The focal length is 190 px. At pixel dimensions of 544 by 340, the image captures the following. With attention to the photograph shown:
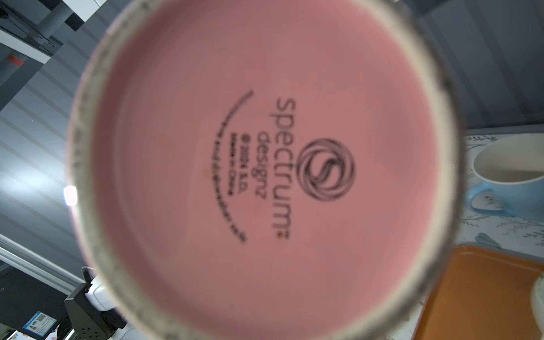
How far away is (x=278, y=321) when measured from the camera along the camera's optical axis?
53 mm

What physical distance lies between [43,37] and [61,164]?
2.227m

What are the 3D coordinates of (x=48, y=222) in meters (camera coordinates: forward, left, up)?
(0.603, 0.678, -0.170)

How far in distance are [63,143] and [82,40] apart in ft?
0.989

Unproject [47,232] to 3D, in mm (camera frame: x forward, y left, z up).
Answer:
(605, 682, -200)

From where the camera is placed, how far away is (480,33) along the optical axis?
32.7 centimetres

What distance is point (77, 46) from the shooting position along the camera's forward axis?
57.7 centimetres

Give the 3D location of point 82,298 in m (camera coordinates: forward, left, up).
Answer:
(0.328, 0.310, -0.215)

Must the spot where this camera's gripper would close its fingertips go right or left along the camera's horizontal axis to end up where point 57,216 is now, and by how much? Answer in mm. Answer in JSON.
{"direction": "left", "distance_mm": 650}

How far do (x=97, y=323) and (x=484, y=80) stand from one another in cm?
84.8

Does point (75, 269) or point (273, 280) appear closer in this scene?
point (273, 280)

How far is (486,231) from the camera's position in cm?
31.4

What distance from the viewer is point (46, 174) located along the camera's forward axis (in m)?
0.590

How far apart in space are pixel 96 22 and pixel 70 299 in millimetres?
703

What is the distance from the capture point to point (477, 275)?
0.289 m

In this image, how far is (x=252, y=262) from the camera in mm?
54

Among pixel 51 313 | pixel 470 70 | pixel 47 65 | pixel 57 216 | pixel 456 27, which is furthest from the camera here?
pixel 51 313

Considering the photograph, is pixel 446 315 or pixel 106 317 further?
pixel 106 317

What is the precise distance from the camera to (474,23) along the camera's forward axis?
32.4 cm

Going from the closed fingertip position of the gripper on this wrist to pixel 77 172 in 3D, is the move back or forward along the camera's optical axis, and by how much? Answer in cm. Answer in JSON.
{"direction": "back", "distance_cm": 4.6}

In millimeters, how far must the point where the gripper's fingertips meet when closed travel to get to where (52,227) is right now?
852

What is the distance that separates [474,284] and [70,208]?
99.1 cm

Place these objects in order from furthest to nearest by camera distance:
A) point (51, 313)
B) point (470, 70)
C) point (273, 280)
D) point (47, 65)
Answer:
1. point (51, 313)
2. point (47, 65)
3. point (470, 70)
4. point (273, 280)

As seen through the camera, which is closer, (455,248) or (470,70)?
(455,248)

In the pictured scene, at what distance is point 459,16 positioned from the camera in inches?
12.96

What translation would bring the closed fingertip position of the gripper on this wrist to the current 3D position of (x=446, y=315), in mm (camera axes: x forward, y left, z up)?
(193, -280, -162)

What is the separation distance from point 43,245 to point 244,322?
0.907m
